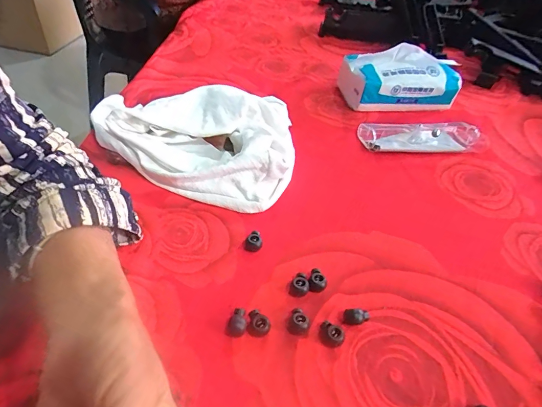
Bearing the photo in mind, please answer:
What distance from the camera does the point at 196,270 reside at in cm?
30.2

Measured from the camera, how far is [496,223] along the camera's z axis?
1.220 feet

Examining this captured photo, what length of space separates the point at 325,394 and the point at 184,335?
0.107m

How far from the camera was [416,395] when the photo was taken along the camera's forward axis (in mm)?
245

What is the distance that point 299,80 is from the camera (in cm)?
58.1

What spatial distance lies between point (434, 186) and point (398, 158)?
0.060m

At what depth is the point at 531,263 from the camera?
0.339 m

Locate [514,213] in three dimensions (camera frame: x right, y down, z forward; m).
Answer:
(0.262, 0.011, 0.383)

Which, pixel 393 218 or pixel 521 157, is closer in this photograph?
pixel 393 218

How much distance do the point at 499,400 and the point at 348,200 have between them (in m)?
0.208

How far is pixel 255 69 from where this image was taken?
0.600 metres

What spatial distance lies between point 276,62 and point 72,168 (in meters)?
0.440

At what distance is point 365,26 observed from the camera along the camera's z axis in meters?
0.724

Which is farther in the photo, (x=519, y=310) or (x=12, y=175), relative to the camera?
(x=519, y=310)

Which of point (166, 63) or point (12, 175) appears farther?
point (166, 63)

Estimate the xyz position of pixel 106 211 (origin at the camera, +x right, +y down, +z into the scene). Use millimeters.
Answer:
(-125, 6, 270)

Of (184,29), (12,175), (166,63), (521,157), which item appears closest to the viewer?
(12,175)

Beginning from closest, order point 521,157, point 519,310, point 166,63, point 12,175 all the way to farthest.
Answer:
1. point 12,175
2. point 519,310
3. point 521,157
4. point 166,63

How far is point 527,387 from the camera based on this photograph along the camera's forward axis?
25.5cm

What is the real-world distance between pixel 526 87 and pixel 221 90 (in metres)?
0.530

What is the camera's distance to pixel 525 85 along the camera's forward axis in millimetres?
606

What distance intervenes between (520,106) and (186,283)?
588 mm

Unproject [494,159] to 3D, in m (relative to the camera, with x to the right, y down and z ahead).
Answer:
(0.282, -0.055, 0.451)
